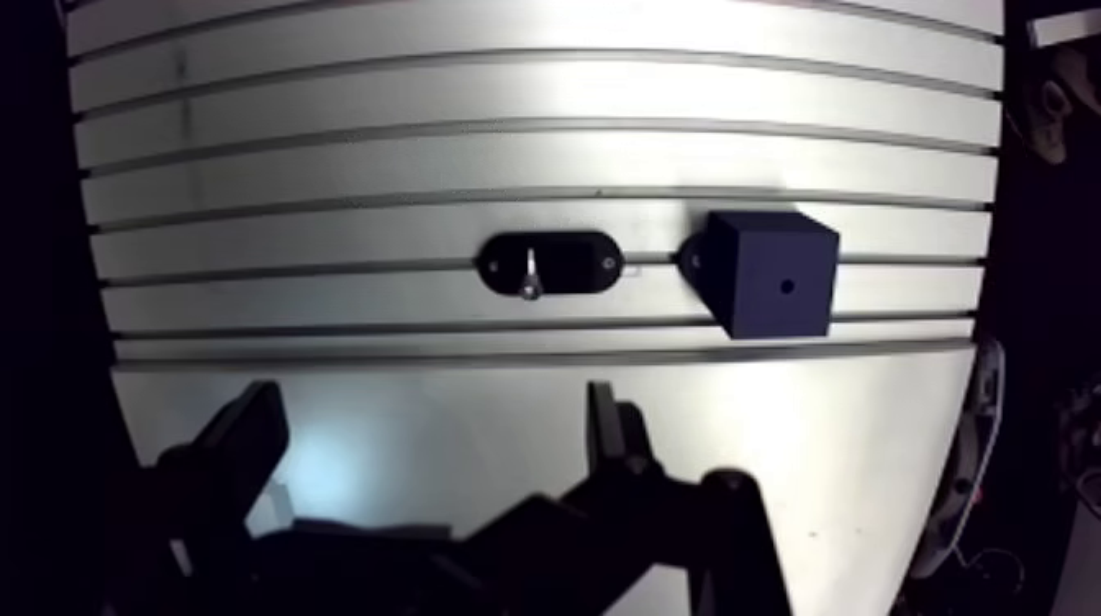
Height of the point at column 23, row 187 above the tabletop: 0.8 in.
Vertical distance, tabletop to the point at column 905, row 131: 0.0 in.
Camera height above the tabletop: 17.6 in.
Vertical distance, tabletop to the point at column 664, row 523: 13.6 in.
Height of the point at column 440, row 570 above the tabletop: 14.7 in.
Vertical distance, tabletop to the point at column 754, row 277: 2.6 in.
